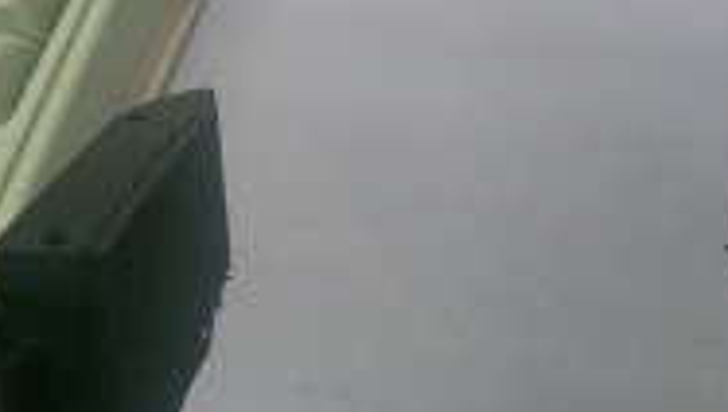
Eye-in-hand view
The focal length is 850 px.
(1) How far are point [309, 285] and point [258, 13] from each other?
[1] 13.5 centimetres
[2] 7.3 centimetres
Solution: [2]
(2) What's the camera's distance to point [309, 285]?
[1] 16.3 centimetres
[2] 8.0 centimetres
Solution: [1]
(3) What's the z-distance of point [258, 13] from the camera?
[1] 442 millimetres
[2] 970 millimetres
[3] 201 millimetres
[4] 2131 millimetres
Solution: [3]
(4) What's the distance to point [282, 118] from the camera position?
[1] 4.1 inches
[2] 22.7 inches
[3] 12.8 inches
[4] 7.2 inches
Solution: [4]
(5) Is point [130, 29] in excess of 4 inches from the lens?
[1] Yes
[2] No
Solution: [1]
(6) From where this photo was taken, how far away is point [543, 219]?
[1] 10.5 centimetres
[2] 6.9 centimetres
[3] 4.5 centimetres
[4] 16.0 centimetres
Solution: [4]
